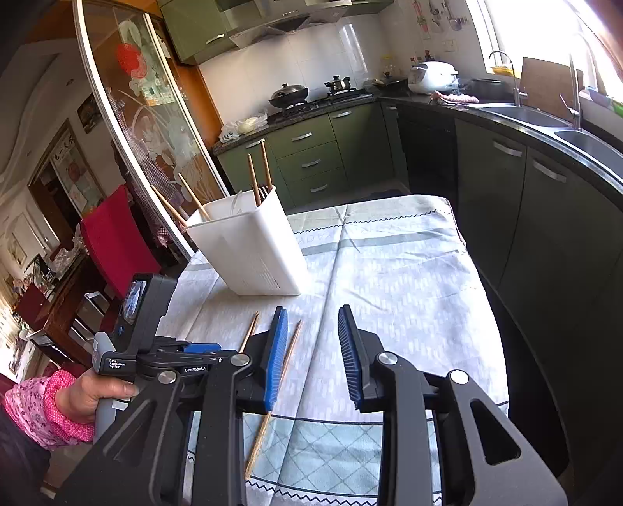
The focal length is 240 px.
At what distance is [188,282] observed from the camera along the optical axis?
493mm

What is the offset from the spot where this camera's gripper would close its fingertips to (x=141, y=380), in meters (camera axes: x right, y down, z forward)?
(-0.150, 0.073, 0.024)

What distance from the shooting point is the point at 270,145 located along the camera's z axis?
1.583 metres

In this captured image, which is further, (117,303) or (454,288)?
(117,303)

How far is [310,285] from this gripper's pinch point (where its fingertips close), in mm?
241

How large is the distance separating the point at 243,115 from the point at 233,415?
231.6 centimetres

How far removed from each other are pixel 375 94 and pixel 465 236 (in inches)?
46.79

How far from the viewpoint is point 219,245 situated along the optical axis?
315mm

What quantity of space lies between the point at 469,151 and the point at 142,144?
140.2 cm

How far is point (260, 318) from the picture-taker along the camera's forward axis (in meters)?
0.351

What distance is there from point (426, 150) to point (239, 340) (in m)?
1.265

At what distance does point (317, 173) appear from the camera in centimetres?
176.5

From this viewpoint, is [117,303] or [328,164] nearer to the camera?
[117,303]

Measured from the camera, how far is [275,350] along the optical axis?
89mm

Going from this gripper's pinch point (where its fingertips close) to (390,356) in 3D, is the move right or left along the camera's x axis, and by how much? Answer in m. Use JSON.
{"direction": "right", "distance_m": 0.028}

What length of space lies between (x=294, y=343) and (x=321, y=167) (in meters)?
1.645

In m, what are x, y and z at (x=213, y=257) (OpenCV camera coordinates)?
(-0.144, 0.001, 0.340)

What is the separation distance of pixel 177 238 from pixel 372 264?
3.019 feet

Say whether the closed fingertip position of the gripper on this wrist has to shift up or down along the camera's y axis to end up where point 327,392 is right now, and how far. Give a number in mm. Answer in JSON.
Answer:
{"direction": "down", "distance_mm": 113}

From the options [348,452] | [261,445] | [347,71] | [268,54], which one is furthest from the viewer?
[347,71]

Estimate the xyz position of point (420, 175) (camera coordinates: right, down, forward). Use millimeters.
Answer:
(693, -507, 1324)

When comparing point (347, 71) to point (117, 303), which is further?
point (347, 71)

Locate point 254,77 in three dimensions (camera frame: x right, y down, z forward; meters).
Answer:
(-0.486, -1.581, 1.642)

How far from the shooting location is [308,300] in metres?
0.347

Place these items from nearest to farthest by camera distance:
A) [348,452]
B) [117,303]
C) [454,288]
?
1. [348,452]
2. [454,288]
3. [117,303]

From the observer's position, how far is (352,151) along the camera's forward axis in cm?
166.3

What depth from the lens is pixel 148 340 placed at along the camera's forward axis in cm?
17.2
